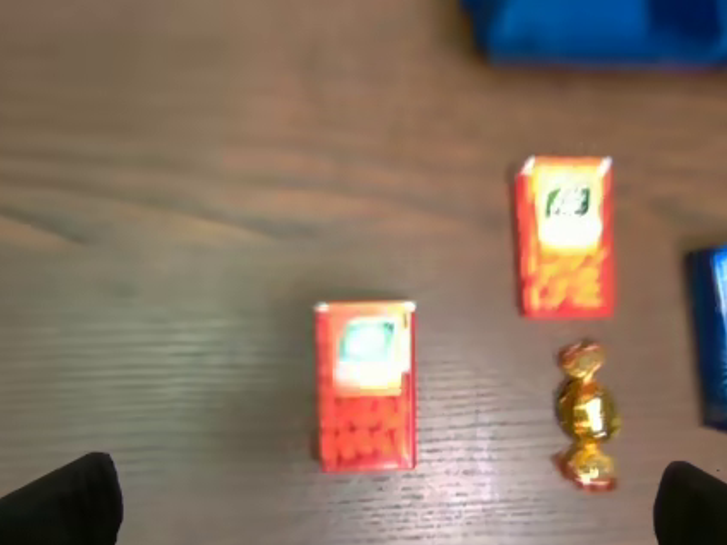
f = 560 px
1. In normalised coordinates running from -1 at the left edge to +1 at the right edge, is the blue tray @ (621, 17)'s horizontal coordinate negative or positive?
positive
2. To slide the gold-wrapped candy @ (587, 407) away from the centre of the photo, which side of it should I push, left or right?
left
